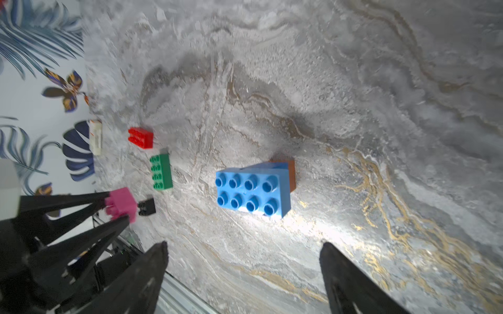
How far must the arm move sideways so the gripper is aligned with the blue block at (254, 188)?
7 millimetres to the right
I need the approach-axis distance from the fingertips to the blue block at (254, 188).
approximately 48 millimetres
